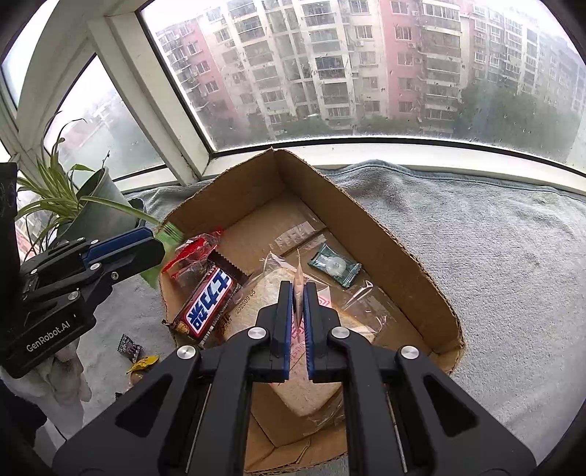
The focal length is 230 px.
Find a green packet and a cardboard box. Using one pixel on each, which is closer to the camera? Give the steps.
Green packet: at (326, 260), depth ≈ 20.9 cm
Cardboard box: at (275, 204), depth ≈ 26.9 cm
Comparison: 20.9 < 26.9
Closer: green packet
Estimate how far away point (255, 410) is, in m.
0.143
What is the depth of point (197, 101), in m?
0.264
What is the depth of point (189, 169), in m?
0.322
